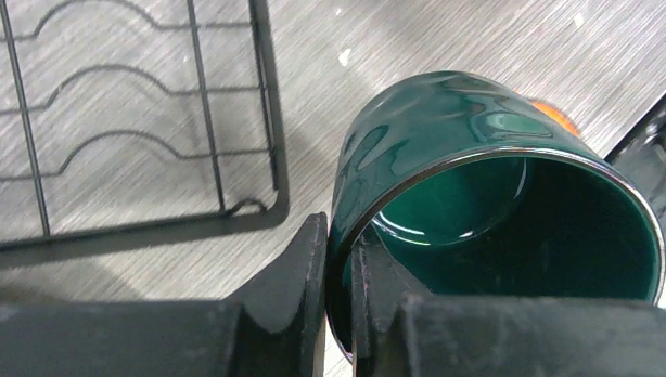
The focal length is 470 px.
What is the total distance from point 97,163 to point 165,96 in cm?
5.4

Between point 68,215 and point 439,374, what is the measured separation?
11.24 inches

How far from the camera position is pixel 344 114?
30.2 centimetres

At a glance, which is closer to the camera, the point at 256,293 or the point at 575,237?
the point at 256,293

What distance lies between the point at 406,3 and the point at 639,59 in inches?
7.88

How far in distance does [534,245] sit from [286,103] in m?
0.176

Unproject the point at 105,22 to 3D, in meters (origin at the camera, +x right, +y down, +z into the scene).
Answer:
(-0.128, -0.094, 0.262)

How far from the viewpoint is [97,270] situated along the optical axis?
27.7 cm

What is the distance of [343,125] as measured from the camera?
30.3cm

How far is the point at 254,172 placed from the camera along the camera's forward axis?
11.52 inches

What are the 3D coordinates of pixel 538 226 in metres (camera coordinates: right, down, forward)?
(0.077, 0.014, 0.173)

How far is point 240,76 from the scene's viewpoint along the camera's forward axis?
28.4 centimetres

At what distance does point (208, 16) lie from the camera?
0.904ft

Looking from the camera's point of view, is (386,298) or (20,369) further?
(386,298)

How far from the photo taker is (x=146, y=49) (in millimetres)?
269

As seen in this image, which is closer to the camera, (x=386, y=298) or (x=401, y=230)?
(x=386, y=298)

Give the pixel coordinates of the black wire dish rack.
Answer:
(259, 80)

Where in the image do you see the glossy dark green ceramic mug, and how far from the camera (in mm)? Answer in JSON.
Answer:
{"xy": [449, 140], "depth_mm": 116}

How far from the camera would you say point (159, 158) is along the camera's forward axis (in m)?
0.278
